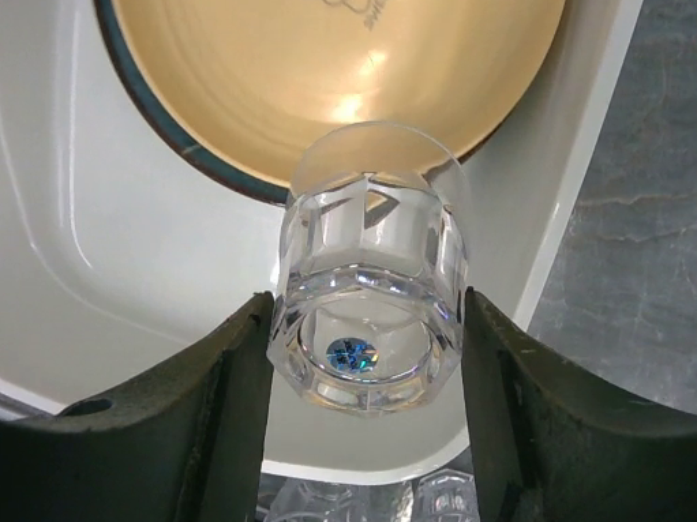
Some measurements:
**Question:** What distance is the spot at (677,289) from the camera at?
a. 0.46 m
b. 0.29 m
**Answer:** b. 0.29 m

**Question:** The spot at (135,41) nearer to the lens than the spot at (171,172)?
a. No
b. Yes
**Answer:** b. Yes

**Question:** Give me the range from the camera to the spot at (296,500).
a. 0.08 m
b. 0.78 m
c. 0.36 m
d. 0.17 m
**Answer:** c. 0.36 m

